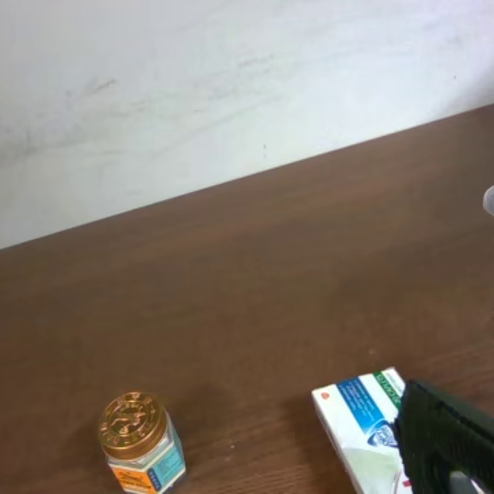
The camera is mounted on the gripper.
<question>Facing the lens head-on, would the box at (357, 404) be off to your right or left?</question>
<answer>Left.</answer>
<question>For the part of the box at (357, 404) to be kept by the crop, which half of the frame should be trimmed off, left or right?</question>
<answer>Left.</answer>
